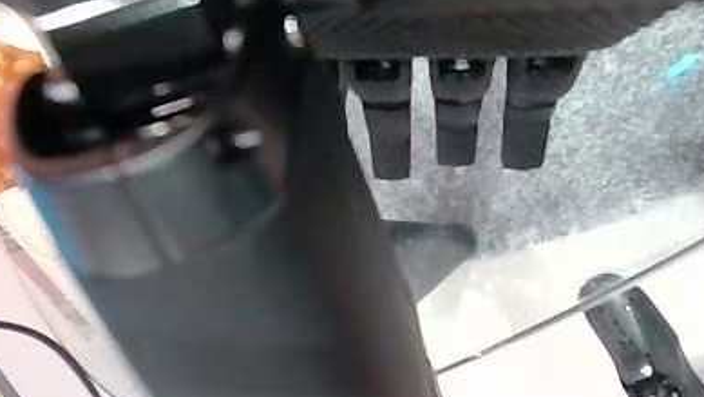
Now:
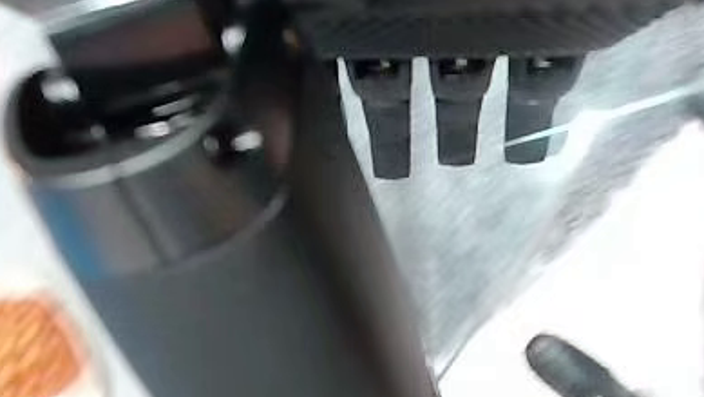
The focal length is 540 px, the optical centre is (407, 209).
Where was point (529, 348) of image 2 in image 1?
[588, 285]
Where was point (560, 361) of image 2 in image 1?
[621, 310]
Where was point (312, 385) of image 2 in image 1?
on the gripper
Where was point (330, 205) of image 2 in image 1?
on the gripper
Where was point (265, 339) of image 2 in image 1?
on the gripper
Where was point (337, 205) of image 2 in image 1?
on the gripper
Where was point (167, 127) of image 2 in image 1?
on the gripper
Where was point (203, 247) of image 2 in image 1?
on the gripper
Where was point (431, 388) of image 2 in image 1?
on the gripper
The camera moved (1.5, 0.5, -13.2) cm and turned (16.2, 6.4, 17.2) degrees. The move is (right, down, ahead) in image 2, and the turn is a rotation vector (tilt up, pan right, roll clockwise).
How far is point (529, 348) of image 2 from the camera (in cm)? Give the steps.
Same point in image 1: (588, 285)
Lens distortion: small
With the camera's turn undone = (588, 285) rotated by (-16.2, -6.4, -17.2) degrees = (571, 391)
Disparity in y = 391 − 348 = 43 px
Pixels from centre = 391 − 209 = 182 px
Depth = (focal length × move down − pixels from centre × move ahead) / disparity = (540 × 0.5 − 182 × (-13.2)) / 43 = (270 − (-2402.4)) / 43 = 2672.4 / 43 = 62.1 cm
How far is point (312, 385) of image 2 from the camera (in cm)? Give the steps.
Same point in image 1: it moves with the camera, so can't triangulate
Depth by eye ≈ 6.8 cm
